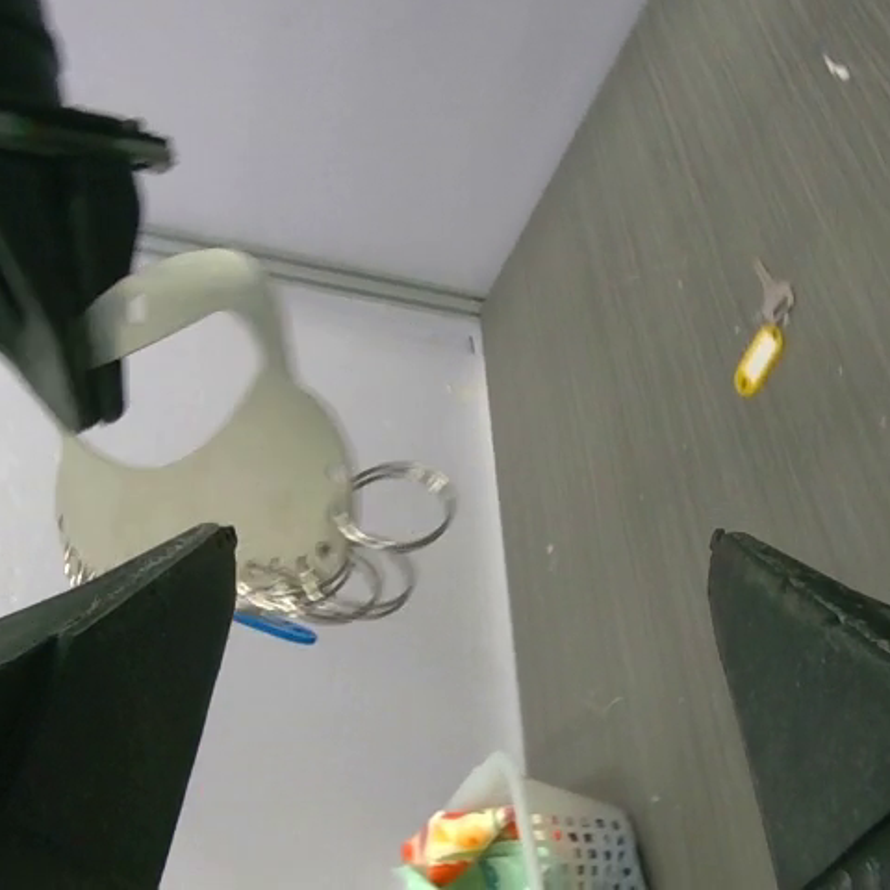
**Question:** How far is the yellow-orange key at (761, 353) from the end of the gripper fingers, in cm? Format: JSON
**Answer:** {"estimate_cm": 40.3}

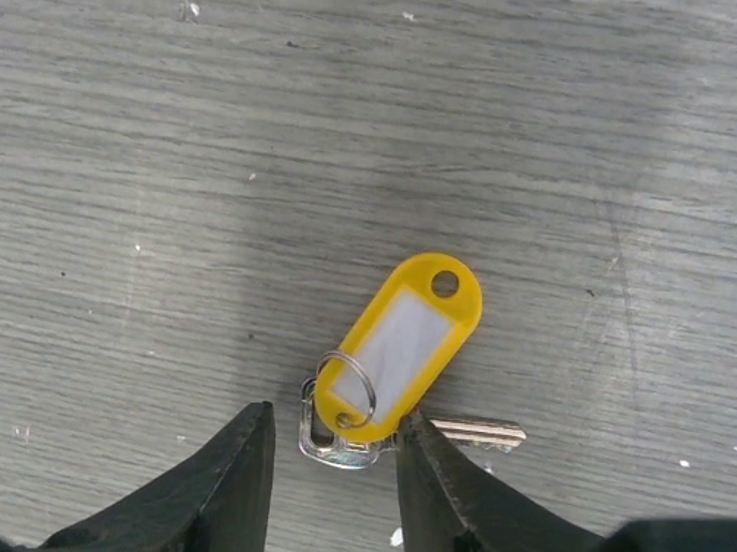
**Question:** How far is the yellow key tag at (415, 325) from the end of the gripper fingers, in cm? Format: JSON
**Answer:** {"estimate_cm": 3.2}

